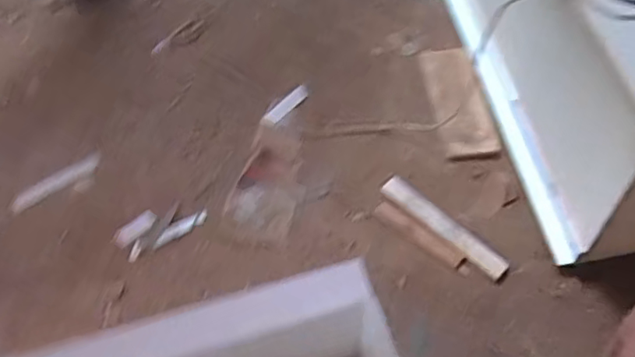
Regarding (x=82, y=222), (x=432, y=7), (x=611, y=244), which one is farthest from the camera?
(x=432, y=7)

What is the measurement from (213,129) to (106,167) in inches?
13.71

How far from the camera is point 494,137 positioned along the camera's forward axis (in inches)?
64.80

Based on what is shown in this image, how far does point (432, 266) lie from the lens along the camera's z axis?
145.0 cm

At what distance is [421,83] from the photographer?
6.038 ft

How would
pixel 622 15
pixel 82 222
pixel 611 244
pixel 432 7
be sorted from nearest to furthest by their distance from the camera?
pixel 622 15, pixel 611 244, pixel 82 222, pixel 432 7

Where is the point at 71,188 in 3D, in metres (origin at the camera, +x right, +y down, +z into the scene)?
(-0.750, 0.030, 1.767)

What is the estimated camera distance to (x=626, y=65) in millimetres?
1027

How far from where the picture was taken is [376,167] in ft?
5.342

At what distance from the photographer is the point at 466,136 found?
1.652 m

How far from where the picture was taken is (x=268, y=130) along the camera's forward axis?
177.6cm

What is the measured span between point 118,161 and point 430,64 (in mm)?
1044

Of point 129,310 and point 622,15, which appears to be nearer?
point 622,15

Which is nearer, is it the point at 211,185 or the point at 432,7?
the point at 211,185

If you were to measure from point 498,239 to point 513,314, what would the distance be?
0.634ft

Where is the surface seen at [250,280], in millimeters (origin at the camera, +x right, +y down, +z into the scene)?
(-175, 266, 1500)

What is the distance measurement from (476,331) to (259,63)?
3.479 ft

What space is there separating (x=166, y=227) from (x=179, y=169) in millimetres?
313

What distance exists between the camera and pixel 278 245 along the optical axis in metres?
1.503

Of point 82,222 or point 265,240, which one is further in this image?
point 82,222

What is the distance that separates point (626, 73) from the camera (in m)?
1.040

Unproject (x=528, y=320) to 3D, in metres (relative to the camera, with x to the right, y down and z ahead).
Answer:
(0.512, 0.345, 1.373)

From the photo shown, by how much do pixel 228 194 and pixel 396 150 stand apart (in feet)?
1.769
